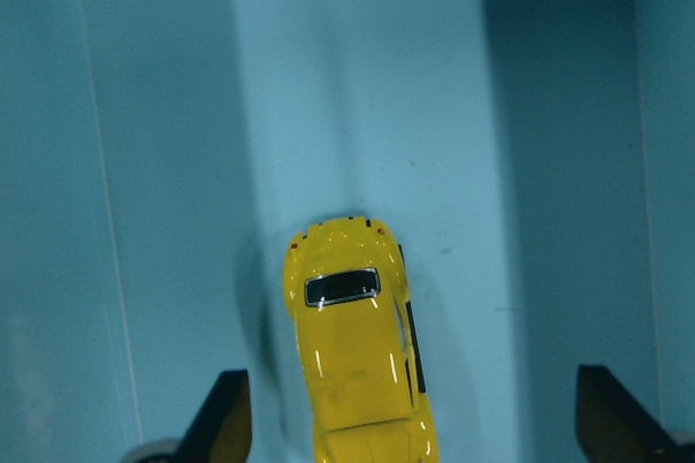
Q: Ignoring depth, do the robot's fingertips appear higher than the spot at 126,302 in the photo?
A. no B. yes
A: A. no
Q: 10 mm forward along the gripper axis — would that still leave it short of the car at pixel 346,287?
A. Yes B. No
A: A. Yes
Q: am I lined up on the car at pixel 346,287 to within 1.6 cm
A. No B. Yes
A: A. No
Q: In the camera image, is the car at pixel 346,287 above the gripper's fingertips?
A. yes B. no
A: A. yes
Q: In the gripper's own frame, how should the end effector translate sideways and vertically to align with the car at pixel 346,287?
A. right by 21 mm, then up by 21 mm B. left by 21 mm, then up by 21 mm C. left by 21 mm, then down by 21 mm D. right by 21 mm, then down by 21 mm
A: B. left by 21 mm, then up by 21 mm
